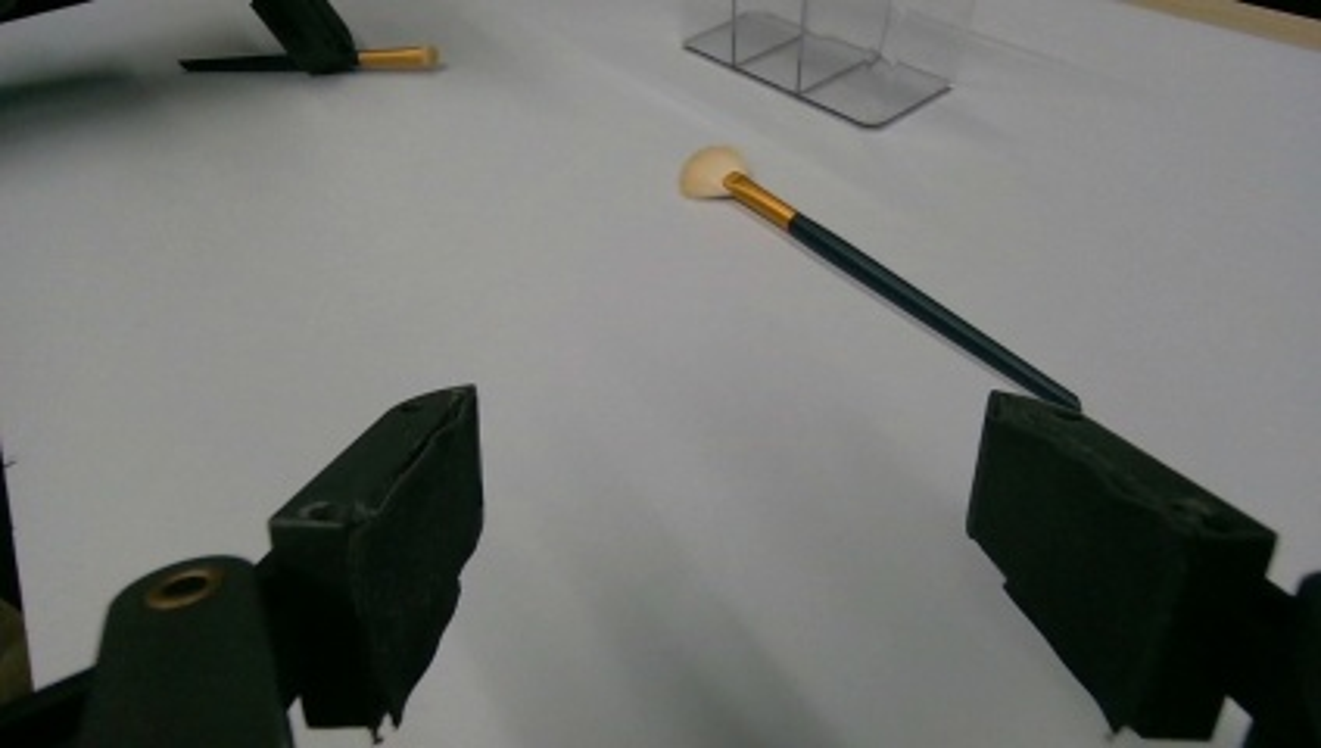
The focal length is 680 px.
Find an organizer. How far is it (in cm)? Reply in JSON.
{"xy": [861, 54], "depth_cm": 26.5}
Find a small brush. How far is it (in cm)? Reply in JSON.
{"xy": [711, 179], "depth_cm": 25.5}
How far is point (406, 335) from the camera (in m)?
0.223
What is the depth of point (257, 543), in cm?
17.5
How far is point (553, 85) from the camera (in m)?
0.333
